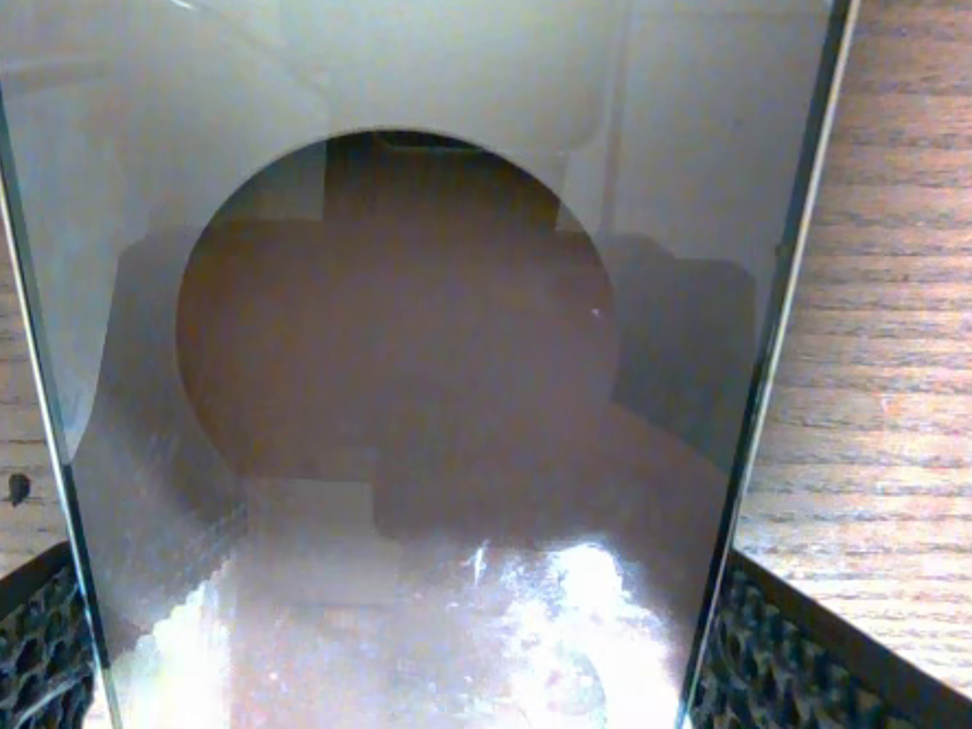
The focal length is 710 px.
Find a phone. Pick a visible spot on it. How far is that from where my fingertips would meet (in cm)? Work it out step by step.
Where the fingertips would meet: at (392, 587), depth: about 9.5 cm
Phone: at (406, 174), depth: about 7.2 cm
Ahead = object depth - fingertip depth = 7.2 - 9.5 = -2.3 cm
Right of the fingertips: about 0.2 cm
Down from the fingertips: about -5.0 cm
Straight-line distance = sqrt(ahead^2 + right^2 + down^2) = sqrt((-2.3)^2 + 0.2^2 + (-5.0)^2) = 5.5 cm
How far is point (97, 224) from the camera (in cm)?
7.4
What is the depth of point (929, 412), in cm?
8.6
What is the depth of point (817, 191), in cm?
7.6
